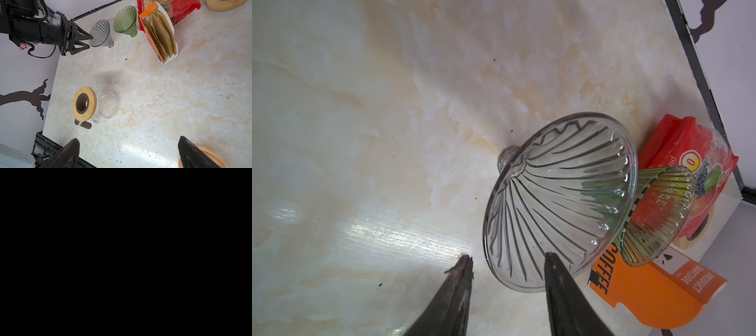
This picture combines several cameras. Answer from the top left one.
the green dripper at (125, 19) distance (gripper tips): 40.0 centimeters.
